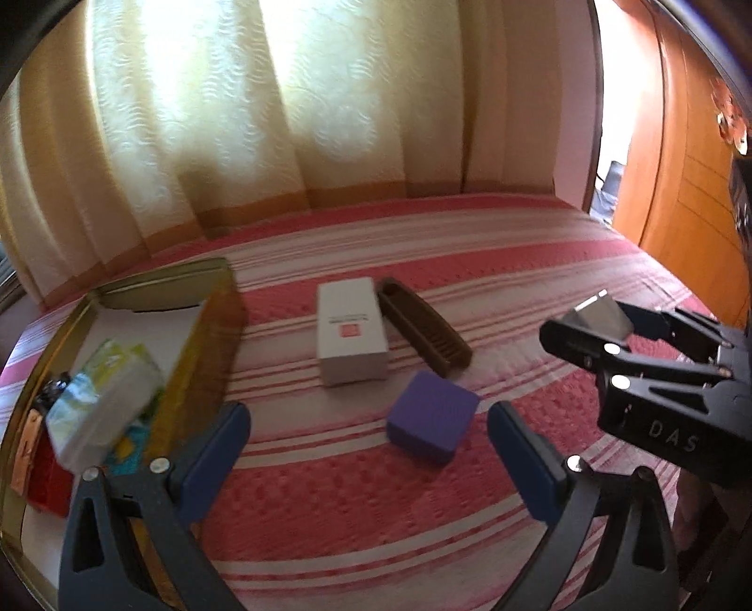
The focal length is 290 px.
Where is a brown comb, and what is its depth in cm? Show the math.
Location: (423, 329)
Edges: (406, 340), (436, 311)
Span in pixels = √((436 - 406)² + (340 - 311)²) = 42 px
Physical span ≈ 2.9 cm
Distance from the camera = focal length × physical span / span in pixels = 290 × 2.9 / 42 = 20.0 cm
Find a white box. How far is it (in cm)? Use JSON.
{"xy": [350, 336], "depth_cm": 16.9}
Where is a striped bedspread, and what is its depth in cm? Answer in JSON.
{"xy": [494, 263], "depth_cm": 27.3}
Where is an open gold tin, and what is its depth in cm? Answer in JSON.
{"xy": [207, 348], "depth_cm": 15.3}
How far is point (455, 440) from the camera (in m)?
0.122
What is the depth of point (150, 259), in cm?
33.5
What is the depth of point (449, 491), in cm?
12.0
